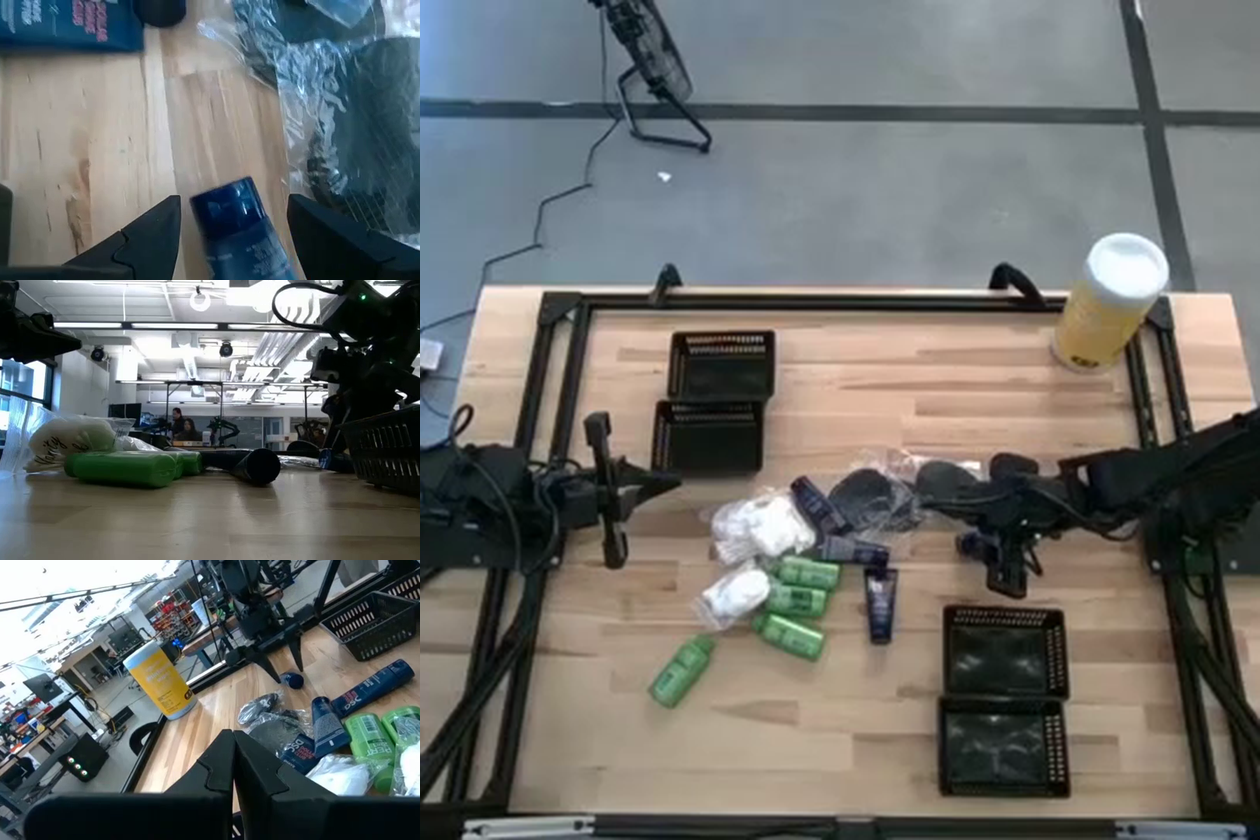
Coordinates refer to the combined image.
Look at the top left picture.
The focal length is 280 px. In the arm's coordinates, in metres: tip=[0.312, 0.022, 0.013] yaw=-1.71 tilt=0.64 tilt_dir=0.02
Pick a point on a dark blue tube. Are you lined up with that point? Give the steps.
Dark blue tube: pixel (237, 238)
Going straight down, the gripper lands at: (240, 203)
Gap right in the picture ≈ -0.001 m
Gap up in the picture ≈ -0.013 m
Picture right, in the arm's axes = (cos(yaw), sin(yaw)) = (cos(-1.71), sin(-1.71)) = (-0.139, -0.990)
Picture up, in the arm's axes = (-sin(yaw), cos(yaw)) = (0.990, -0.139)
Move = gap right × picture right + gap up × picture up = -0.001 × (-0.139, -0.990) + (-0.013) × (0.990, -0.139) = (-0.013, 0.003) m
Target = tip + move = (0.312, 0.022) + (-0.013, 0.003) = (0.299, 0.025) m
Distance to move = √((-0.013)² + 0.003²) = 0.013 m
Lined up (within 0.02 m)? 0.013 < 0.02, so yes
